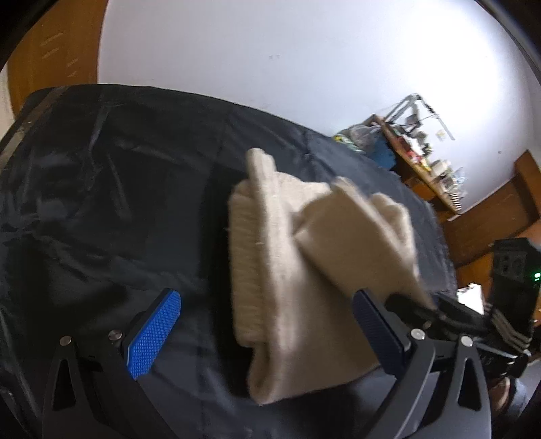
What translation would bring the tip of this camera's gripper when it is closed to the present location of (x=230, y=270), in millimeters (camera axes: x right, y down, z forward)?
(-28, -4, 32)

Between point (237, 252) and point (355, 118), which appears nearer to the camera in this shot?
point (237, 252)

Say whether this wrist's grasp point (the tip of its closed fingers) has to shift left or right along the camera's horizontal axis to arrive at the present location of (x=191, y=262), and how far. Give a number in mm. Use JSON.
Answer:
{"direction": "left", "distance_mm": 57}

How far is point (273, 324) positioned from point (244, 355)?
0.041 m

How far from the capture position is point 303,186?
231mm

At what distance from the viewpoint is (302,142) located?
30.0 centimetres

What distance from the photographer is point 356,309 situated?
9.5 cm

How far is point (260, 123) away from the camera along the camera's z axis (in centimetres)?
27.6

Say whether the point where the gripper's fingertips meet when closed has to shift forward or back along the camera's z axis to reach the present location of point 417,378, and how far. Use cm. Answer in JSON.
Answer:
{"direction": "back", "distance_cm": 9.3}

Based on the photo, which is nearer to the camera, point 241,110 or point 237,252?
point 237,252

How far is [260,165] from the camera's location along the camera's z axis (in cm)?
18.5

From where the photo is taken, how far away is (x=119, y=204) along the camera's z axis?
141 mm

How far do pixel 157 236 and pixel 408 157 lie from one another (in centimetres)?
169.9

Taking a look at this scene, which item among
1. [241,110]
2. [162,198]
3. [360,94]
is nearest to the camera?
[162,198]

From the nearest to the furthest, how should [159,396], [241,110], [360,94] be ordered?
[159,396], [241,110], [360,94]

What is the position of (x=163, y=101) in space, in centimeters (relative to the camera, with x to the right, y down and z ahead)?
(-14.1, -18.1, 21.8)

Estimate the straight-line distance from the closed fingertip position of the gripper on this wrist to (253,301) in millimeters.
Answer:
17

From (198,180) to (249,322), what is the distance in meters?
0.135

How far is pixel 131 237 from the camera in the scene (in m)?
0.136

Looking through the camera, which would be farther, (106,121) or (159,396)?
(106,121)

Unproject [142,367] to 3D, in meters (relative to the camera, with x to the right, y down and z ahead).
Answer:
(-0.048, 0.052, 0.057)

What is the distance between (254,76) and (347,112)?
2.553 feet

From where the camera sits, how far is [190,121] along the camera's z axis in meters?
0.219

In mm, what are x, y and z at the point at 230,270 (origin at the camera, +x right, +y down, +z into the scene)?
(-29, 30, 163)

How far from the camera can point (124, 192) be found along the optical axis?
148 mm

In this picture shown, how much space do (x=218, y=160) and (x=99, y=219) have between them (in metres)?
0.134

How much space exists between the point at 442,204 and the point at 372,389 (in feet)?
8.355
